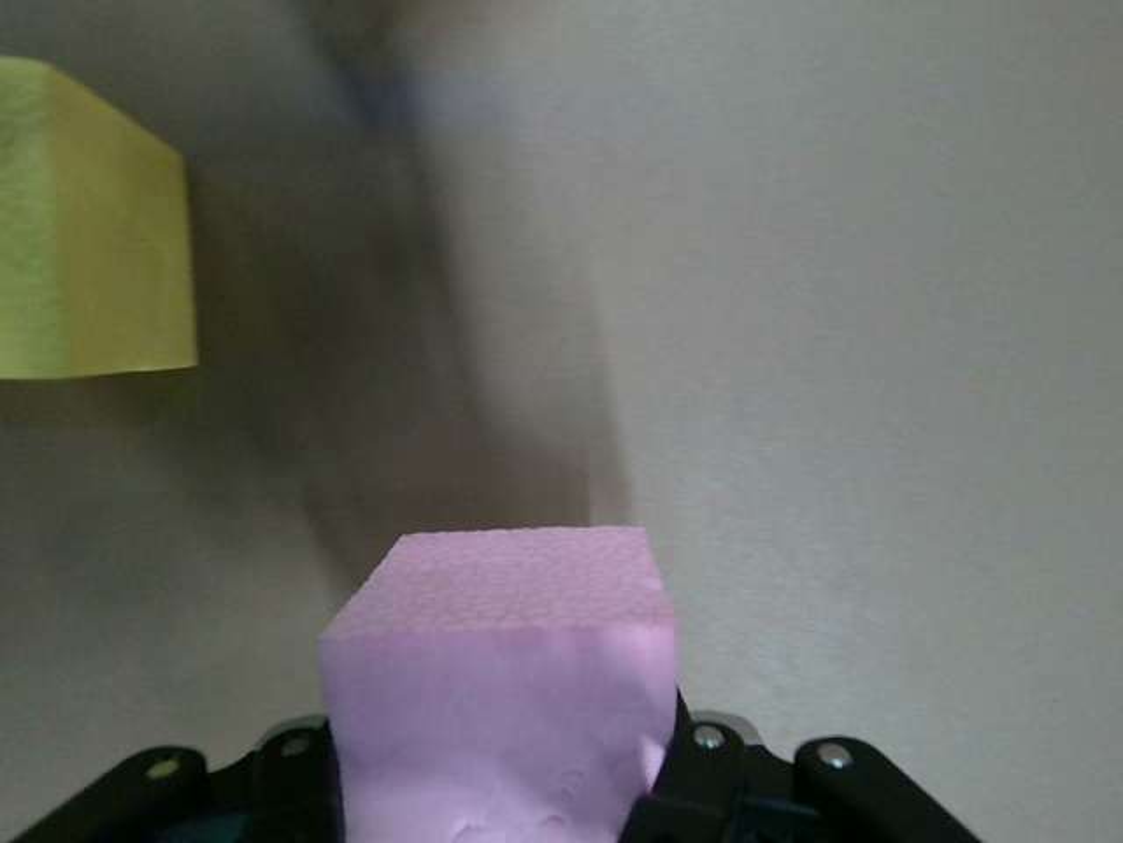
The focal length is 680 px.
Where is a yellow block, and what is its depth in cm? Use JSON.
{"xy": [88, 220], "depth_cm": 13.7}
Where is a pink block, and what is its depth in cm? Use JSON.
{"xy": [500, 668], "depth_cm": 11.2}
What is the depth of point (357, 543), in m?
0.20
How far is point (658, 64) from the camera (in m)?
0.18
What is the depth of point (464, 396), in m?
0.19
